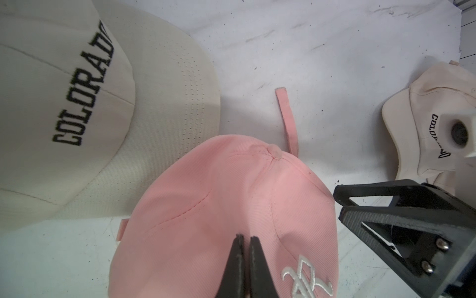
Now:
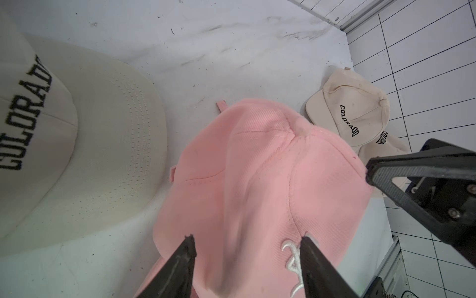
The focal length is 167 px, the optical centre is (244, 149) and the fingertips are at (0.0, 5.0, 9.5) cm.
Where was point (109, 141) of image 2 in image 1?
[162, 124]
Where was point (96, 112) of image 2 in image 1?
[154, 91]
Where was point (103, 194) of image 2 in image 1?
[151, 179]
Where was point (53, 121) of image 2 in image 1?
[112, 99]
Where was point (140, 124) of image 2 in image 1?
[194, 110]
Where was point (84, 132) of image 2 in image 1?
[140, 111]
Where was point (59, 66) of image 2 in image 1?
[123, 33]
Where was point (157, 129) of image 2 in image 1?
[210, 117]
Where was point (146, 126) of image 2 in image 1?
[200, 112]
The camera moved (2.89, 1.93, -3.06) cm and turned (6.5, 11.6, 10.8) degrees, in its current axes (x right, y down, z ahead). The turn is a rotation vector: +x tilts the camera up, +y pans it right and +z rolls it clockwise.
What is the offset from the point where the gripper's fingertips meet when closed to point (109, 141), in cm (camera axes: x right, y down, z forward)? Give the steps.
Same point in image 1: (162, 124)
Lens distortion: small
Without the rotation = (162, 124) rotated by (-6.5, -11.6, -10.8) degrees = (114, 162)
Parallax in y = 162 − 141 = 21 px
Pixels from centre = 162 − 149 = 13 px
Depth = (focal length × move down − pixels from centre × move ahead) / parallax = (167 × 1.93 − 13 × (-3.06)) / 21 = (322.31 − (-39.78)) / 21 = 362.09 / 21 = 17.2 cm
Right of the camera ≈ -14.0 cm
Down from the camera ≈ -0.7 cm
From the fingertips = (right, down, depth) − fingertips = (-14.0, -0.7, 17.2) − (0.0, 5.0, 9.5) = (-14.0, -5.7, 7.7) cm
Between the fingers? no
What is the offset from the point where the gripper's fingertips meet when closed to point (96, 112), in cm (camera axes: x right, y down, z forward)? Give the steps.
Same point in image 1: (154, 91)
Lens distortion: small
Without the rotation = (154, 91) rotated by (-6.5, -11.6, -10.8) degrees = (99, 128)
Parallax in y = 128 − 112 = 16 px
Pixels from centre = 128 − 149 = -21 px
Depth = (focal length × move down − pixels from centre × move ahead) / parallax = (167 × 1.93 − (-21) × (-3.06)) / 16 = (322.31 − 64.26) / 16 = 258.05 / 16 = 16.1 cm
Right of the camera ≈ -14.3 cm
Down from the camera ≈ -3.3 cm
From the fingertips = (right, down, depth) − fingertips = (-14.3, -3.3, 16.1) − (0.0, 5.0, 9.5) = (-14.3, -8.3, 6.6) cm
Between the fingers? no
